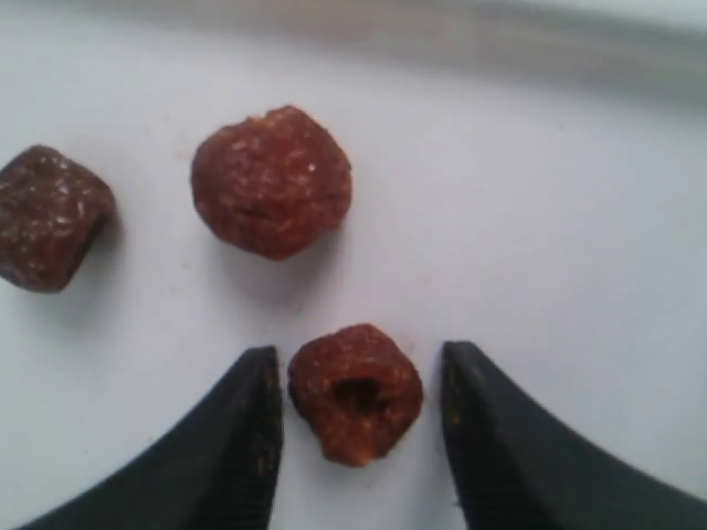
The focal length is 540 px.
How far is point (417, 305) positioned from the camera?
0.390 feet

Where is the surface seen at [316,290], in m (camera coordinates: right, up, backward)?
(-0.008, -0.011, -0.118)

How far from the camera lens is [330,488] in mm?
136

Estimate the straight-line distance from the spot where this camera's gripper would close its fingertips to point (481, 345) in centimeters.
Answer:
2.9

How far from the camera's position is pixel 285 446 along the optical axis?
13.2 centimetres

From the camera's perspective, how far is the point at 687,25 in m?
0.09

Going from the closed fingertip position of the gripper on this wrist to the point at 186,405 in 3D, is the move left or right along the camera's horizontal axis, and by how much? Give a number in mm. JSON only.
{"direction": "left", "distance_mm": 41}

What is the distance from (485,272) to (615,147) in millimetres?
35

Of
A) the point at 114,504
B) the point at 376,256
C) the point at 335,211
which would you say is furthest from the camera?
the point at 376,256

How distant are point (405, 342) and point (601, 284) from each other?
0.04 meters

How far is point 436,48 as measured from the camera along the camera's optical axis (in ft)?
0.33

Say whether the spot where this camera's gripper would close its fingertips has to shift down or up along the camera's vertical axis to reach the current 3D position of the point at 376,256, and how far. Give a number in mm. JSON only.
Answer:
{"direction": "up", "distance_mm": 28}

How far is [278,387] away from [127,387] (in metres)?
0.04

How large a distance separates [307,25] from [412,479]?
0.350 feet

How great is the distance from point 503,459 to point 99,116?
0.310 feet

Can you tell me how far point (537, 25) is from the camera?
0.319 feet

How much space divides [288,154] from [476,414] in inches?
2.09

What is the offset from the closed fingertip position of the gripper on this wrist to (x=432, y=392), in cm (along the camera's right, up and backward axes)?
(1.7, -0.3, -0.7)

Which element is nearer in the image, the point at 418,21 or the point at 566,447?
the point at 566,447

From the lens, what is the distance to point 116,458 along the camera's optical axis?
13.5 cm

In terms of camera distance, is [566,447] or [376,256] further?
[376,256]

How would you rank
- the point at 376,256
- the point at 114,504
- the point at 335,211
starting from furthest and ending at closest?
the point at 376,256 → the point at 335,211 → the point at 114,504

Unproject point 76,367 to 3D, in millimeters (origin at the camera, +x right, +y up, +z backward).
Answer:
(-63, -29, -126)

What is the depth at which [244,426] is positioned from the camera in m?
0.09

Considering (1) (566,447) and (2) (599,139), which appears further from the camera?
(2) (599,139)

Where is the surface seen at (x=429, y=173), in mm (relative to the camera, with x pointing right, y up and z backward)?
(16, 13, -109)

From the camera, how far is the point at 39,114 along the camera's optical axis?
4.23 inches
